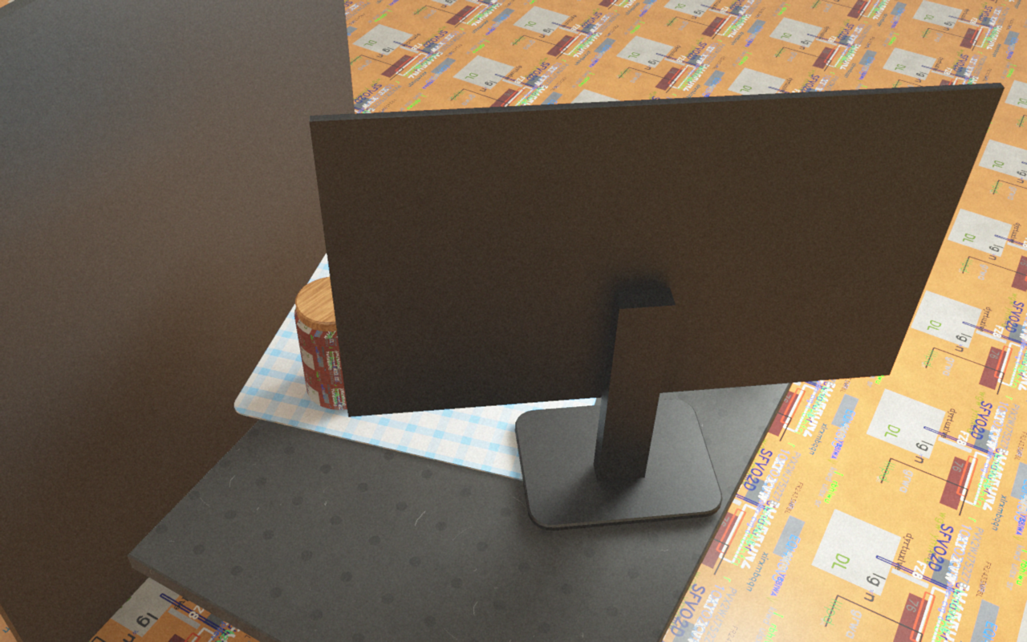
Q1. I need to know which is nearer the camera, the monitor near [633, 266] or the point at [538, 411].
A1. monitor near [633, 266]

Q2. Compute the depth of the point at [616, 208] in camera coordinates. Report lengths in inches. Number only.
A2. 37.6

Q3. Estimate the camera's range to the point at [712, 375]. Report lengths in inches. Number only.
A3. 44.6

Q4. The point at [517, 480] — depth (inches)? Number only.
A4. 47.7

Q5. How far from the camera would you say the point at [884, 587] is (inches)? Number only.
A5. 72.3

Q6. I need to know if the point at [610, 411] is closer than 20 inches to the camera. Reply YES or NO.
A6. NO

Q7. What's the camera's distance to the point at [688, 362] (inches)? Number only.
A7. 43.8

